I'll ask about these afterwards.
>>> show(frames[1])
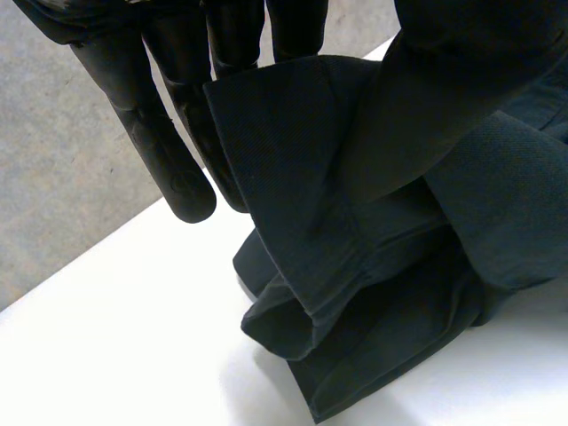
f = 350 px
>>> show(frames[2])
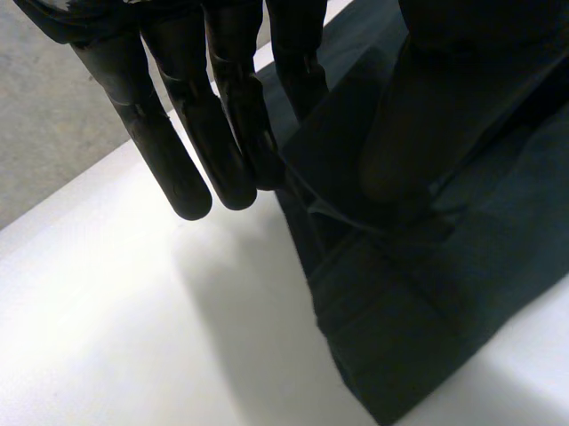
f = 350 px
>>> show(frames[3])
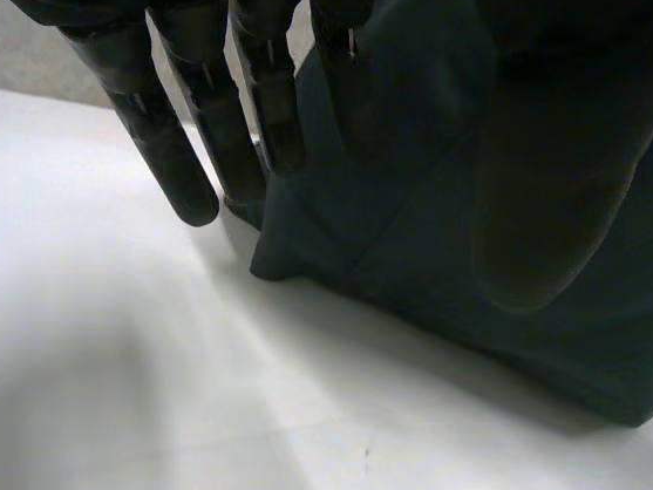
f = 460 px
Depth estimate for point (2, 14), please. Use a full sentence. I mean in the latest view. From the lens, point (2, 14) is about 51 centimetres away.
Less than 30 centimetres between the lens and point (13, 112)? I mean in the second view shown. no
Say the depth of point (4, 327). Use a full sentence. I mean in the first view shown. The depth of point (4, 327) is 57 centimetres.
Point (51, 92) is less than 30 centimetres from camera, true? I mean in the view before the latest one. no
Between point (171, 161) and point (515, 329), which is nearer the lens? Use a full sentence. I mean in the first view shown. Between point (171, 161) and point (515, 329), the nearer to the camera turns out to be point (171, 161).
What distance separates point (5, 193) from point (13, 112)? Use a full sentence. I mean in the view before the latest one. Point (13, 112) lies at a distance from point (5, 193) of about 12 centimetres.
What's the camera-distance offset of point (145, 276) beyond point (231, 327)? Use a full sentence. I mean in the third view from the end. Taking point (231, 327) as the reference, point (145, 276) is farther away by 15 centimetres.
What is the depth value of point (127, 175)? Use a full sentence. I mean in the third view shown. Judging by eye, point (127, 175) is 41 centimetres from the camera.
